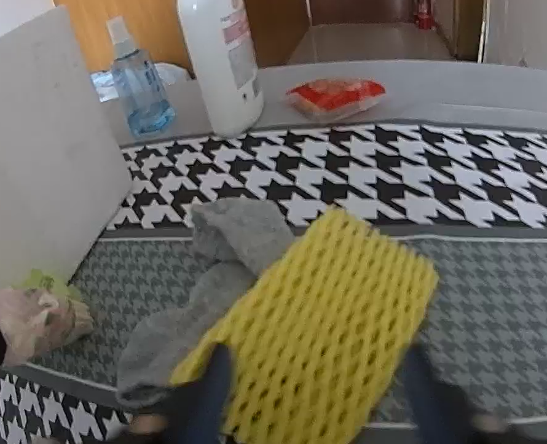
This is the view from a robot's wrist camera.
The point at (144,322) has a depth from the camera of 17.6 centimeters.
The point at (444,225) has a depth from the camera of 20.0 centimeters.
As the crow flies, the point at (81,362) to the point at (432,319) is 18.7 centimeters.
